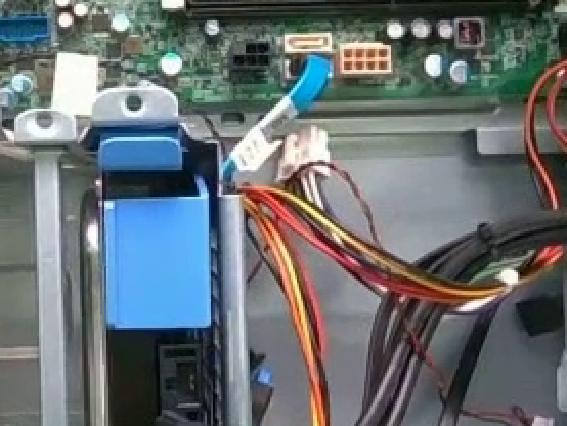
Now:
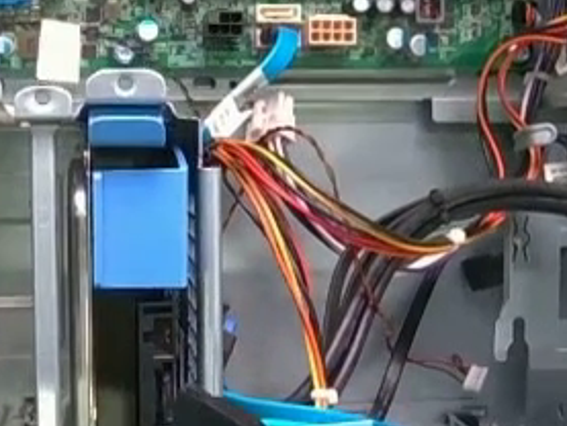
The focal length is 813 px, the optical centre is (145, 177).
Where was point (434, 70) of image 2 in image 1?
[477, 99]
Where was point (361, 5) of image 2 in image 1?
[395, 32]
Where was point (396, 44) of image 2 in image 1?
[434, 71]
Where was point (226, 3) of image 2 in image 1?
[252, 34]
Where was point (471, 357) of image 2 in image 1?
[534, 408]
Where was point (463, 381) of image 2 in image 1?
out of view
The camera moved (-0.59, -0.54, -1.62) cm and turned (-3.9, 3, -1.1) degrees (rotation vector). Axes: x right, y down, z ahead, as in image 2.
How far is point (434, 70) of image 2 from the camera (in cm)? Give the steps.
In image 1: (477, 99)
Lens distortion: small
With the camera's turn undone = (477, 99) rotated by (3.9, -3, 1.1) degrees = (433, 51)
Shift in y = 51 - 70 = -19 px
Pixels from centre = 51 - 177 = -126 px
Depth = (focal length * move down - pixels from centre * move ahead) / shift = (813 * (-0.54) - (-126) * (-1.62)) / (-19) = (-439.02 - 204.12) / (-19) = -643.14 / (-19) = 33.8 cm
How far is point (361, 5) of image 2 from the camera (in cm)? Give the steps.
In image 1: (395, 32)
Lens distortion: small
With the camera's turn undone = (395, 32) rotated by (3.9, -3, 1.1) degrees = (356, -19)
Shift in y = -19 - 5 = -24 px
Pixels from centre = -19 - 177 = -196 px
Depth = (focal length * move down - pixels from centre * move ahead) / shift = (813 * (-0.54) - (-196) * (-1.62)) / (-24) = (-439.02 - 317.52) / (-24) = -756.54 / (-24) = 31.5 cm
